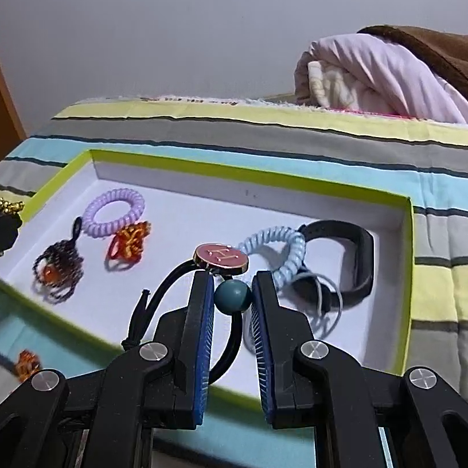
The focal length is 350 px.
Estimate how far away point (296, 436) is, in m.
0.142
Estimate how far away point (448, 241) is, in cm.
21.9
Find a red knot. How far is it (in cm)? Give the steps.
Position in the image: (129, 246)
Endpoints: (121, 263), (135, 222)
Apparent span = √((135 - 121)² + (263 - 222)²) = 43 px
Actual span ≈ 3.2 cm
Depth = focal length · actual span / apparent span = 350 · 3.2 / 43 = 26.0 cm
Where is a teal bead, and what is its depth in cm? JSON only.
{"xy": [232, 297], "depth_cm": 11.1}
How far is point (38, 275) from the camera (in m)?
0.212
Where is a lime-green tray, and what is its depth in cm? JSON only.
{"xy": [407, 268], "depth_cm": 18.3}
